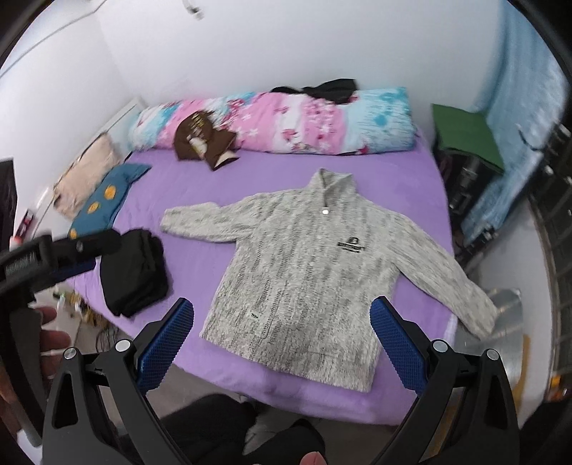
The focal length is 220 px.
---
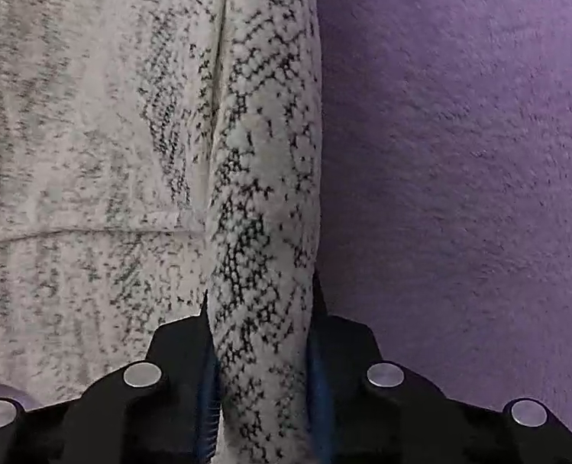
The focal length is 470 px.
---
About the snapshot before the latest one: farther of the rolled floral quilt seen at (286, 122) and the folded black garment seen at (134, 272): rolled floral quilt
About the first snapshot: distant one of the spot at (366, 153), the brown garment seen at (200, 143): brown garment seen at (200, 143)
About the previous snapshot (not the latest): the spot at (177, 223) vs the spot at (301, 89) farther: spot at (301, 89)
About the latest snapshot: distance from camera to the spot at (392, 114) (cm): 15
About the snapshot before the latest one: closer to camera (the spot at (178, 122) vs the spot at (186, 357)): spot at (186, 357)
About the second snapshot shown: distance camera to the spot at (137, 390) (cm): 8
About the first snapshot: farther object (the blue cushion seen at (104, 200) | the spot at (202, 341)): blue cushion seen at (104, 200)
